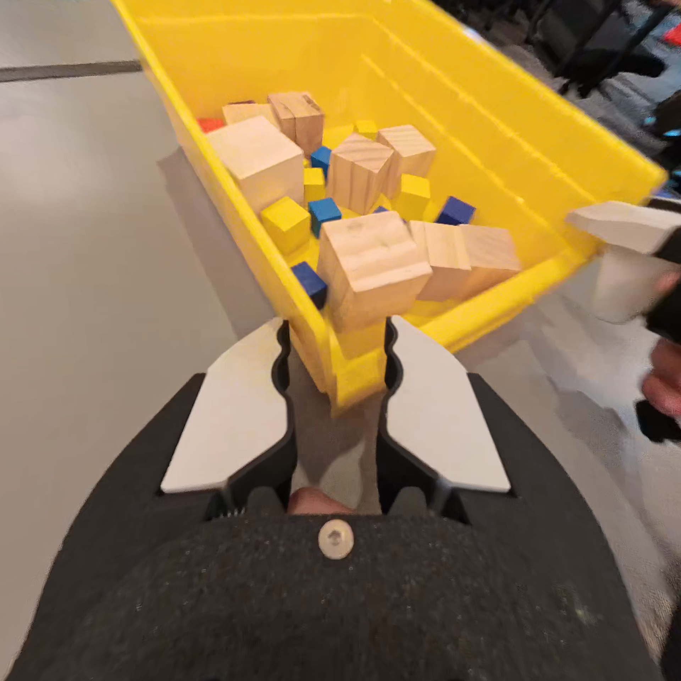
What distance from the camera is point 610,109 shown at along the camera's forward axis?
206.1 centimetres

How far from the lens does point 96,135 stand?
0.816 feet

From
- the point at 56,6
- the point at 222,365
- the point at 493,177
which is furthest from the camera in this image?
the point at 56,6

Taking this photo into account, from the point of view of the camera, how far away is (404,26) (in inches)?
9.29

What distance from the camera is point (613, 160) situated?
16.3 centimetres

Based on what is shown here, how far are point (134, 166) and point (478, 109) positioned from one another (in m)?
0.28

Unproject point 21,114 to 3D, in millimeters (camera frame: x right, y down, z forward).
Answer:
(-275, -195, 246)

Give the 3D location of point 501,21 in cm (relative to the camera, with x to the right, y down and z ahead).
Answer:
(141.8, -281.6, 251.9)

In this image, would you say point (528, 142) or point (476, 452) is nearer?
point (476, 452)

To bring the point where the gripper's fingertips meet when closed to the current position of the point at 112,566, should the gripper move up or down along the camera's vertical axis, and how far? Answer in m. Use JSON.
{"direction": "down", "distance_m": 0.048}

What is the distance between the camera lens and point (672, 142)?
92.3 cm

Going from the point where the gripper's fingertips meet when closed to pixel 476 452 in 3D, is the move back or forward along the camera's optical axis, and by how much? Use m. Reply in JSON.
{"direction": "back", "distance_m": 0.076}

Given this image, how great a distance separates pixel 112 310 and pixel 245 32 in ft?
0.78

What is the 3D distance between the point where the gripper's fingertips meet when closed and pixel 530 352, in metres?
0.16

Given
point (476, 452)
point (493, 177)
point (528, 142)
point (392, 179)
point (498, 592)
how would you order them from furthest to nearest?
point (392, 179) > point (493, 177) > point (528, 142) > point (476, 452) > point (498, 592)

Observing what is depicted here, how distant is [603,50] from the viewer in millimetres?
1194

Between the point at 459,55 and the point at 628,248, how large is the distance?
182mm

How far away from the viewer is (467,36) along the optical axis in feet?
0.66

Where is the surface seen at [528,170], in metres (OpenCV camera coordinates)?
(0.131, -0.119, 0.199)

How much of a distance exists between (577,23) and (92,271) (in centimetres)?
204.0

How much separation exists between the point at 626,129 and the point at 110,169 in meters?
3.03

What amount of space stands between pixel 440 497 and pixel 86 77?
1.501 ft

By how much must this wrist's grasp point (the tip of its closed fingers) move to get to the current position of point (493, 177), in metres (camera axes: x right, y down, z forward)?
(0.119, -0.116, 0.076)

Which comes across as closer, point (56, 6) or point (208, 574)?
point (208, 574)

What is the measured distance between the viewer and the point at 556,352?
0.22 metres

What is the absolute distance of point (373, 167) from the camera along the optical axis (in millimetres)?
214
